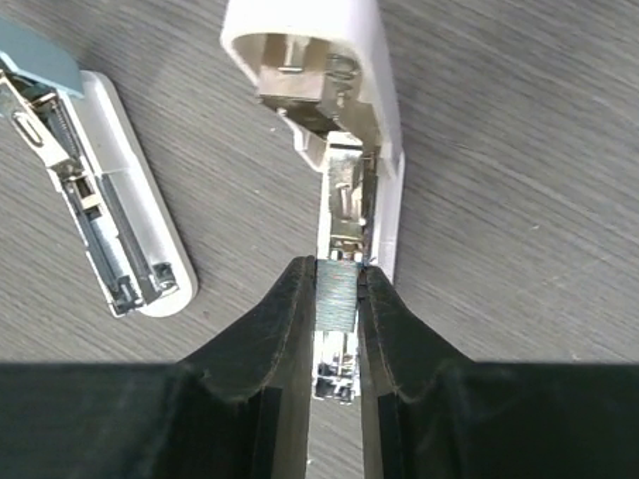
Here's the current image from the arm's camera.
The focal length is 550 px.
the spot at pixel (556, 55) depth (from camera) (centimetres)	18.3
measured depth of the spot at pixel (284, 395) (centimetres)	7.4
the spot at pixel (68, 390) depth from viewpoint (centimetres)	3.4
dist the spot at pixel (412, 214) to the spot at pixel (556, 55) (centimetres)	7.6
